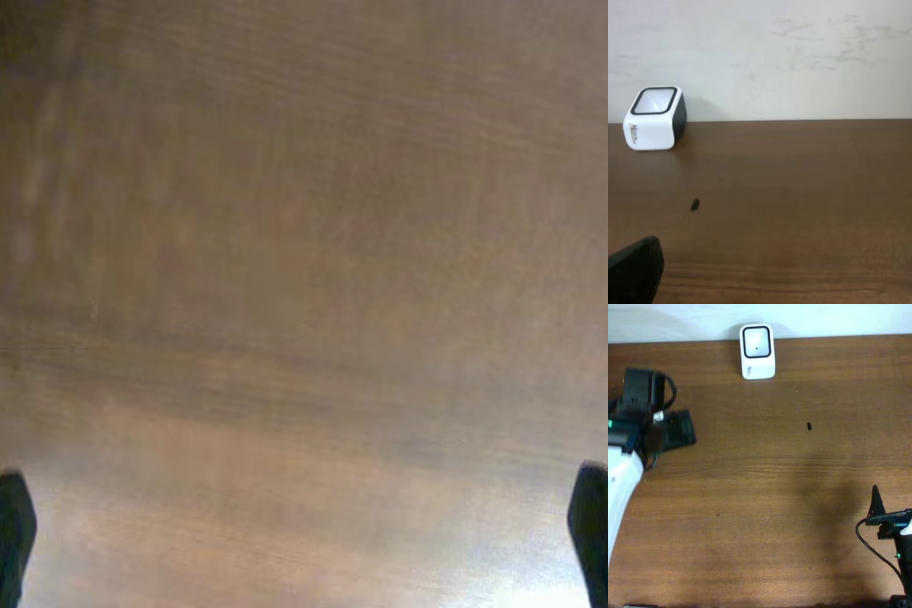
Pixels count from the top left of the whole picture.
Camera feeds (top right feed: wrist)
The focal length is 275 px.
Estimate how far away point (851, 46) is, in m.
0.549
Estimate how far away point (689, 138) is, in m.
0.554
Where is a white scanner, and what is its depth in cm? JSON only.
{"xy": [654, 118], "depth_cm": 49.3}
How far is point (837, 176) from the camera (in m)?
0.427
